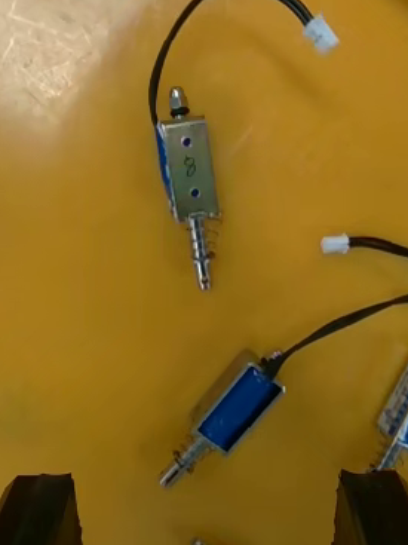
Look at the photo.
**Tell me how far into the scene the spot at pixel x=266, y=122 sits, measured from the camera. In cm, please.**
Around 18.4 cm.

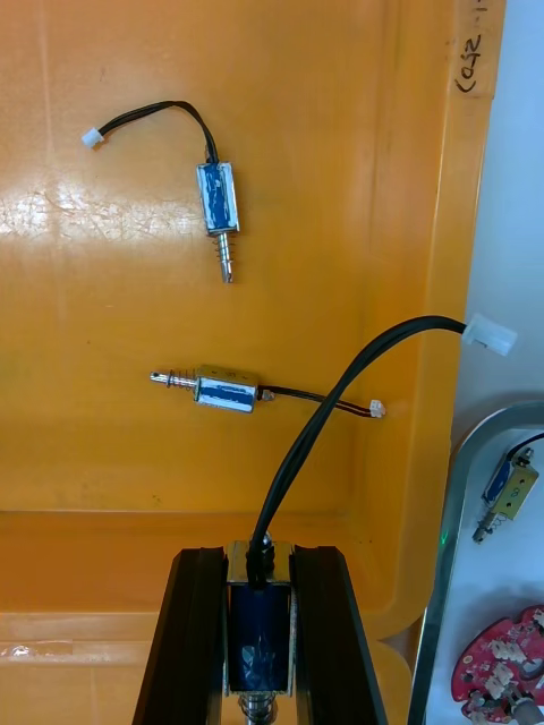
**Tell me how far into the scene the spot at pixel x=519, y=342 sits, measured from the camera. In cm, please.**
Around 23.2 cm.

